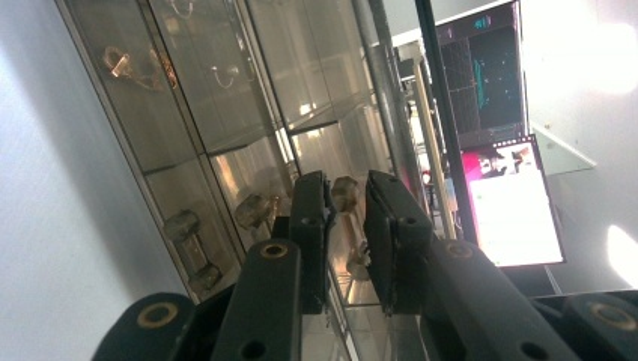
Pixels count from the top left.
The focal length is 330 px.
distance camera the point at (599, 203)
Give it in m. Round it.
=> 3.0 meters
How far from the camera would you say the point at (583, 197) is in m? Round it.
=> 3.1 meters
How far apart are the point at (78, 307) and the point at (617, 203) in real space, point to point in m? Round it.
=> 3.8 meters
